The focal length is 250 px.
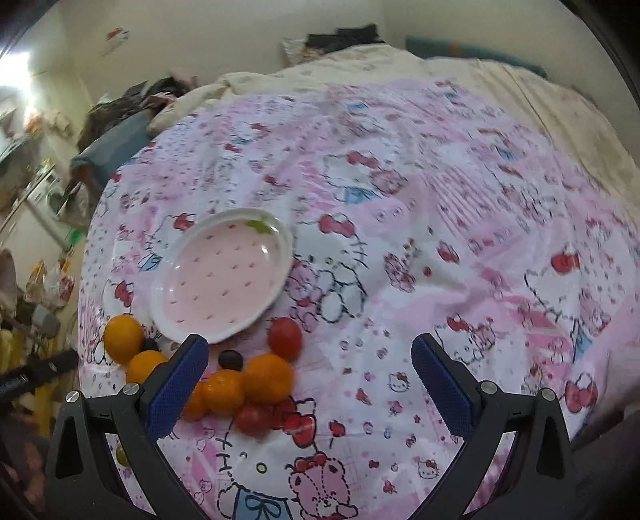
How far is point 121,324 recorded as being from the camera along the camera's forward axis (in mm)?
219

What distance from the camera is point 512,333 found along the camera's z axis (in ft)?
0.533

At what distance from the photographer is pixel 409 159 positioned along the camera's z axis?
31.9 centimetres

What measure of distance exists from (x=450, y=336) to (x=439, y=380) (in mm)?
133

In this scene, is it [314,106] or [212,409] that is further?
[314,106]

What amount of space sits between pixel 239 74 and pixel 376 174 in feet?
2.986

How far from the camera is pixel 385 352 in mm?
192

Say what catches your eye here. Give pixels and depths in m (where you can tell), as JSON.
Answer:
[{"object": "dark grape", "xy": [231, 359], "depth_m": 0.212}, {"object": "cloth", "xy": [440, 239], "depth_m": 0.250}, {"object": "pink strawberry-shaped plate", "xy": [168, 315], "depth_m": 0.257}, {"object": "cream blanket", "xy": [499, 92]}]

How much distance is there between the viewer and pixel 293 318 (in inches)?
9.37

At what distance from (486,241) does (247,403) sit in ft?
0.974

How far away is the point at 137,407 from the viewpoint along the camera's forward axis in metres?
0.055

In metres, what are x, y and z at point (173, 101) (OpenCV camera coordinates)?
(-0.532, -0.642, 0.693)

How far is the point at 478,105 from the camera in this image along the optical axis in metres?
0.458

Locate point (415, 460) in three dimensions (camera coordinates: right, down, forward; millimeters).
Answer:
(79, 146, 130)

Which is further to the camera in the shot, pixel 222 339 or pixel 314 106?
pixel 314 106

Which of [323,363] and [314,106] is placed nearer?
[323,363]

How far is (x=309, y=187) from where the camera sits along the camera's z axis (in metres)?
0.349
